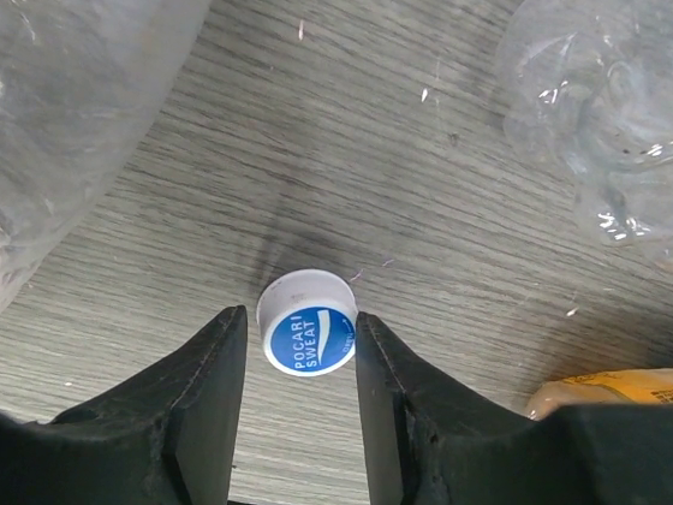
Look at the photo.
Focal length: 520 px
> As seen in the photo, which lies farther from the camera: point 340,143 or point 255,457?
point 255,457
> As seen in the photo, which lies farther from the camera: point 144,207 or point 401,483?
point 144,207
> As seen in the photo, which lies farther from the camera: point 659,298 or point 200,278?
point 659,298
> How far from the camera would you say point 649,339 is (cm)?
19.2
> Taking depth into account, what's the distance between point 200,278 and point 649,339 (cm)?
16.0
